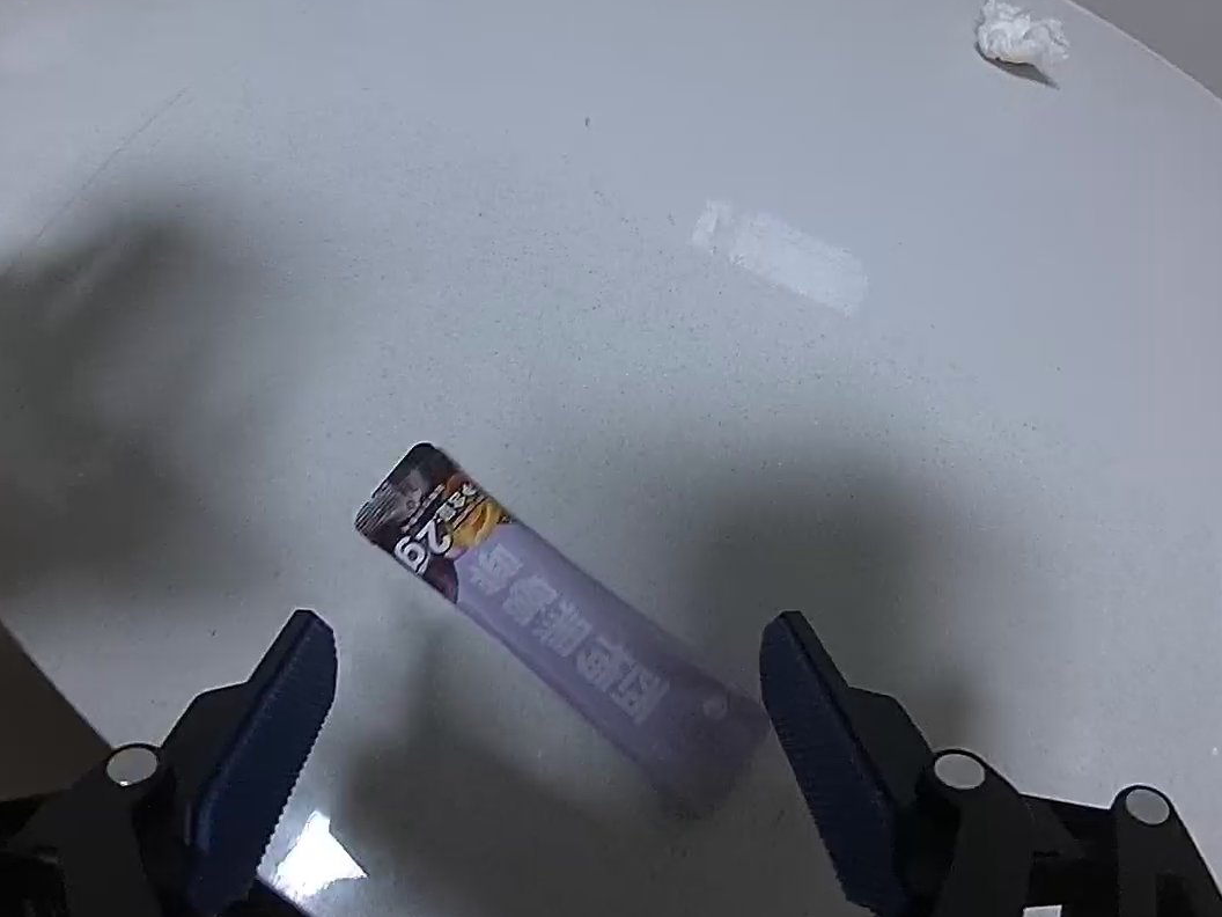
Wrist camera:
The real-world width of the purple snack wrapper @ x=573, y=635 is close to 2.5 cm.
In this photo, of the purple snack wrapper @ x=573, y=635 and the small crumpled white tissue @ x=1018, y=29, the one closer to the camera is the purple snack wrapper.
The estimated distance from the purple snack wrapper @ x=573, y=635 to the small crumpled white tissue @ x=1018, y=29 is 32.9 cm.
